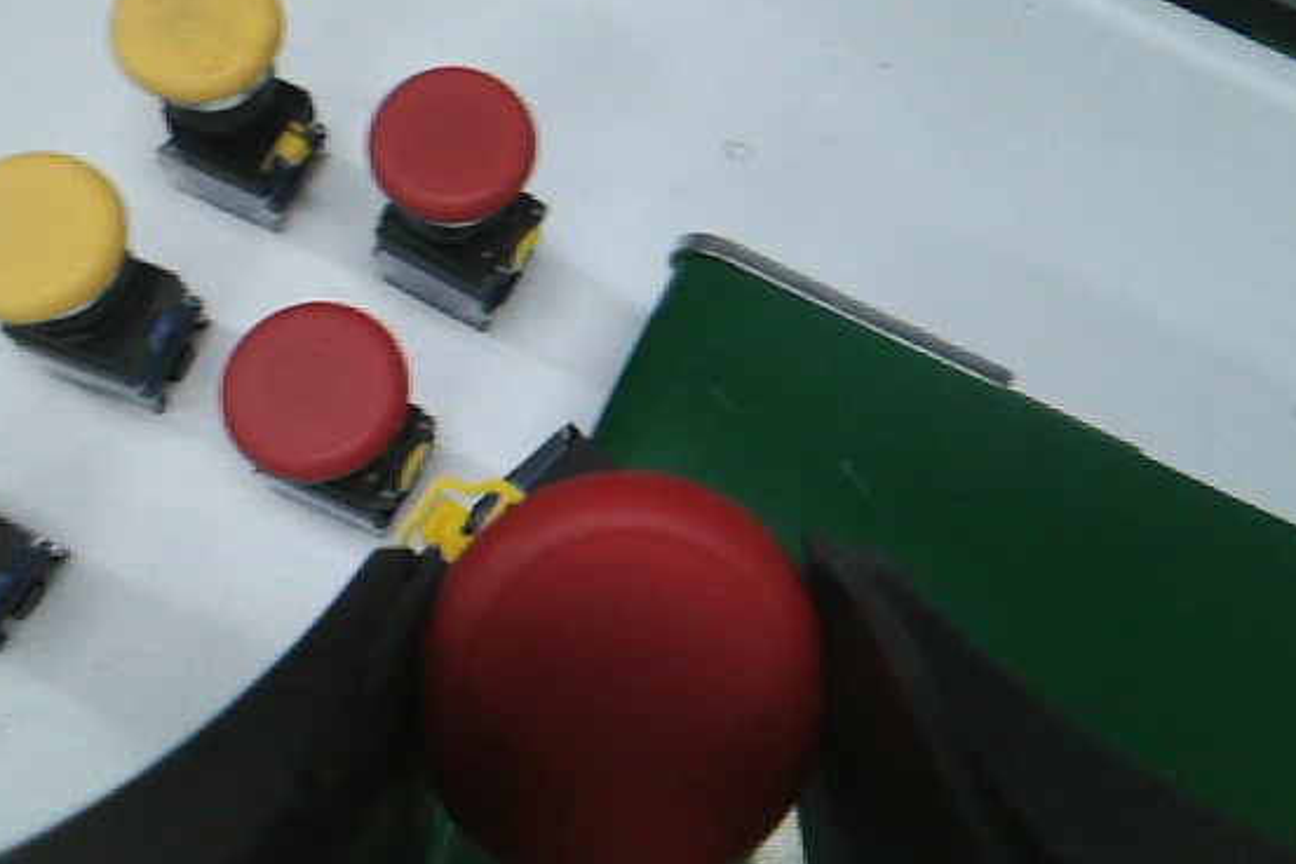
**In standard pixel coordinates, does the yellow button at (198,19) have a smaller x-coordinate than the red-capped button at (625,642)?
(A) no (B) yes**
(B)

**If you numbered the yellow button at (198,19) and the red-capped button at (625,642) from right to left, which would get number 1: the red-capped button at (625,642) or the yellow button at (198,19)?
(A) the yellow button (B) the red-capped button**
(B)

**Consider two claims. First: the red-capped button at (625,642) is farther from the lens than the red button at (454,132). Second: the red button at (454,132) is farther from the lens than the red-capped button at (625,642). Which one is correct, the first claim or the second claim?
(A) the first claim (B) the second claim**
(B)

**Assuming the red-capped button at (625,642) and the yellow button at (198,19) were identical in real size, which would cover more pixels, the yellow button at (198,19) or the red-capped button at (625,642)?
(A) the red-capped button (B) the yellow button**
(A)

